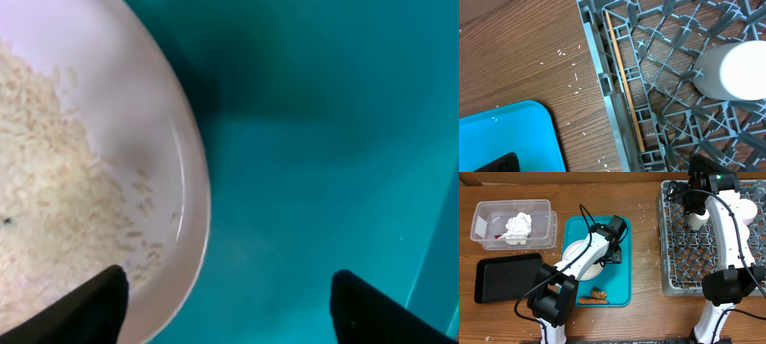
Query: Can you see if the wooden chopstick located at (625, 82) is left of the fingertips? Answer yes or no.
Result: No
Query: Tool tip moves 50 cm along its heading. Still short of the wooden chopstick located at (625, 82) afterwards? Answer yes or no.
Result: No
